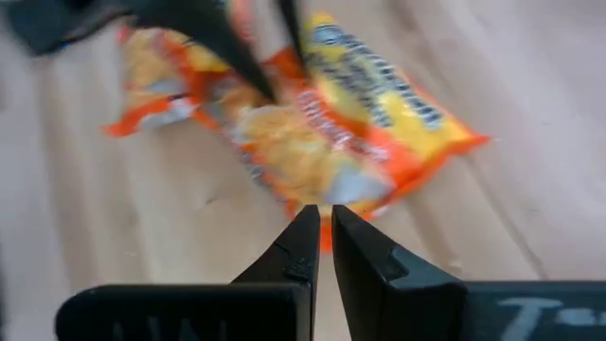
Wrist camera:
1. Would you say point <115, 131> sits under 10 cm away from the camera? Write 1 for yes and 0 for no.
0
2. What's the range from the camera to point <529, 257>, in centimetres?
15.9 cm
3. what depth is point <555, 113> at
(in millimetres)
171 mm
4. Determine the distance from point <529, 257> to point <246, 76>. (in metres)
0.173 m
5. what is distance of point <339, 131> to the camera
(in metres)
0.165 m
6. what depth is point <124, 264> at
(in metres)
0.224 m
